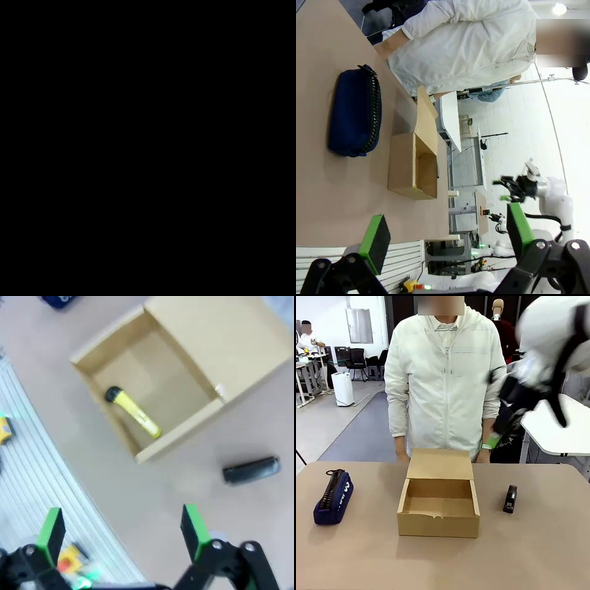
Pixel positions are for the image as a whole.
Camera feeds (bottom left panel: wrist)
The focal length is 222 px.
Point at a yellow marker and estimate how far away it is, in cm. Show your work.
Location: (133, 413)
Edge pixels: (107, 390), (161, 432)
Apparent size = √((161 - 107)² + (432 - 390)²) = 68 px
True size ≈ 14.5 cm
Depth = focal length · true size / apparent size = 222 · 14.5 / 68 = 47.3 cm
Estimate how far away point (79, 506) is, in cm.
65.8
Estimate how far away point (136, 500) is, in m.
0.47
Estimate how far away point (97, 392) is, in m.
0.44
